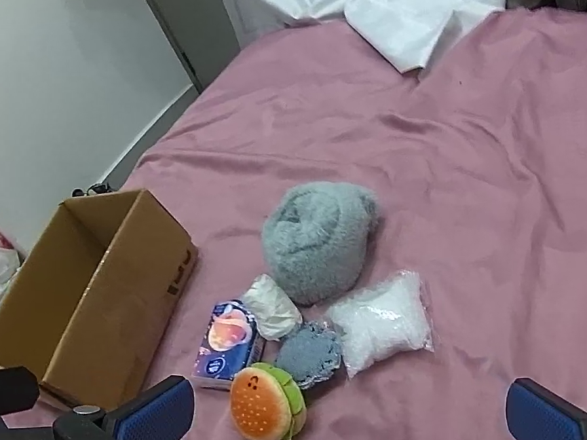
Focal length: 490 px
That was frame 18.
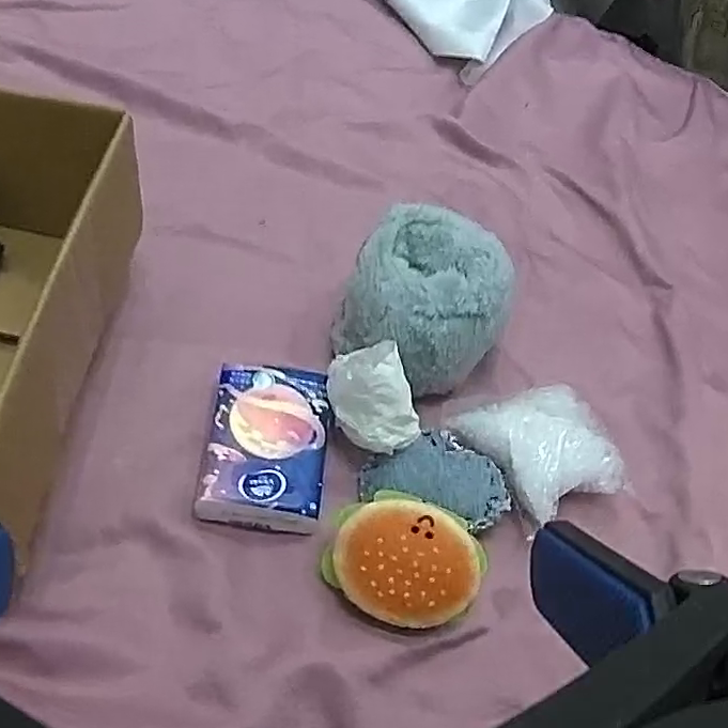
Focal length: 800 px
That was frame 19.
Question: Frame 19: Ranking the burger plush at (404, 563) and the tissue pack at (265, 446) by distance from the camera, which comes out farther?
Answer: The tissue pack

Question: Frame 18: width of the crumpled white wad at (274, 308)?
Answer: Roughly 0.028 metres

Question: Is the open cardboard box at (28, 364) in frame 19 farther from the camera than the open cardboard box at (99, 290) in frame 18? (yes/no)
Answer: No

